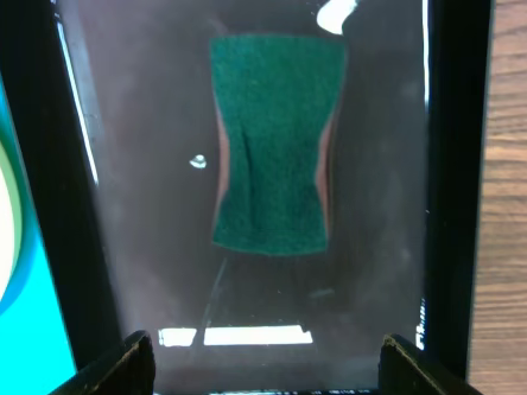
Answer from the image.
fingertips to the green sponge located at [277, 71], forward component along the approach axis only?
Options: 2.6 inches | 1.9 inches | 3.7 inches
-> 3.7 inches
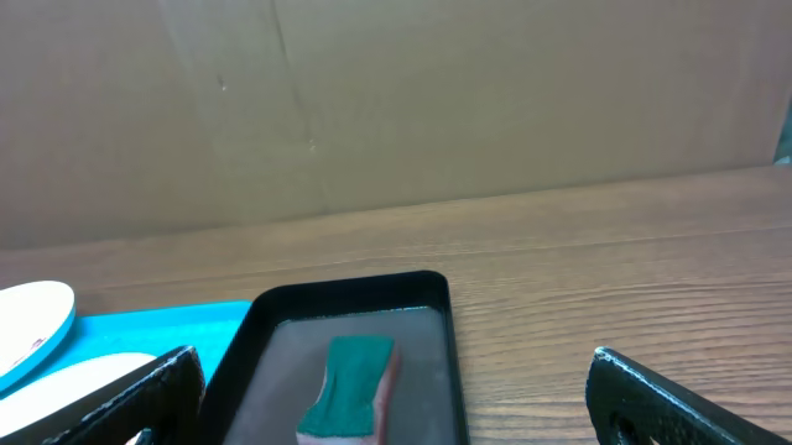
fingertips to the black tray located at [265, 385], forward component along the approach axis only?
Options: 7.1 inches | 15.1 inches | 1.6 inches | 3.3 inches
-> 7.1 inches
